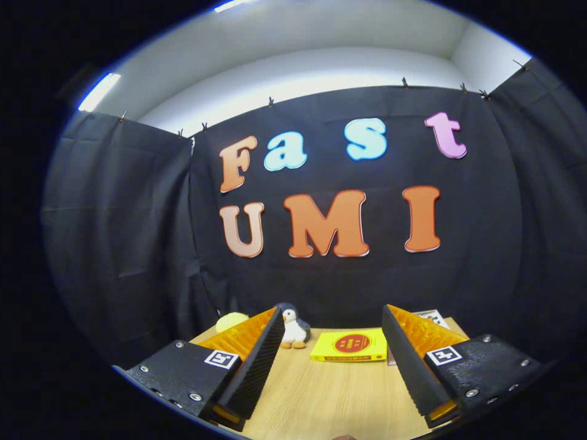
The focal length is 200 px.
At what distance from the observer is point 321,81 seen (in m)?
1.000

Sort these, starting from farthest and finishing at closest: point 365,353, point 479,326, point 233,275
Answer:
point 233,275 → point 479,326 → point 365,353

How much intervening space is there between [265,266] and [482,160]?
1.256m

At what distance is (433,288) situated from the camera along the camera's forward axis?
2.165 feet

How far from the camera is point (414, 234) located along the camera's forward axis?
0.713 meters

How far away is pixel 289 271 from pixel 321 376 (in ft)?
1.922

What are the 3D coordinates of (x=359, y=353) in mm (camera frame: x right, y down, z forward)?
(178, 471, 459)

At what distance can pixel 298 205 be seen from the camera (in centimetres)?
92.1

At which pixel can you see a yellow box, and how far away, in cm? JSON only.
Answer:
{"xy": [350, 345], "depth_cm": 51.7}

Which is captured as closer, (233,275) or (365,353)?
(365,353)

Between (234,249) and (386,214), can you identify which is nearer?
(386,214)

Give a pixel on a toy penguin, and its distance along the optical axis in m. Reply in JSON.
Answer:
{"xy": [294, 327], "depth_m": 0.666}

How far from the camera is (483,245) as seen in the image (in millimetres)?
576

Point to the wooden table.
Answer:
(325,396)

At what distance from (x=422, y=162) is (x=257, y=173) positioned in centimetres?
81.7

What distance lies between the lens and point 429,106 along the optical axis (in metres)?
0.692

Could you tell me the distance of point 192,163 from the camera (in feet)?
4.235

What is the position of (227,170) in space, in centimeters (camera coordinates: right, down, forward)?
(-41.0, -33.8, 114.0)

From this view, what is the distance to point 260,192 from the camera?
1.024m

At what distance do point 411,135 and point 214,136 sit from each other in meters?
1.238
